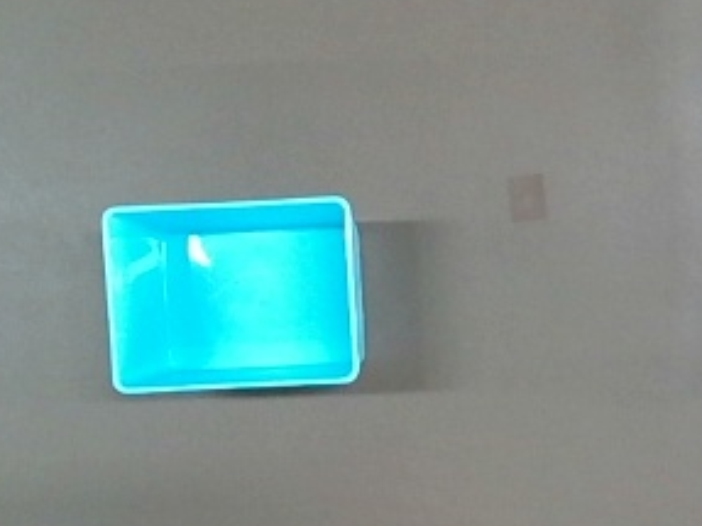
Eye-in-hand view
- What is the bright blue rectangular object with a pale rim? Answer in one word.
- Bin
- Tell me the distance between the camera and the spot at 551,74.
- Its depth is about 61.7 cm.
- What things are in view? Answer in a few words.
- An empty blue bin and a small dark square patch on a grey surface
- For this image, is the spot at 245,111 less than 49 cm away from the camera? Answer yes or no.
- no
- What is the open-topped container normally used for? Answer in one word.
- Storage
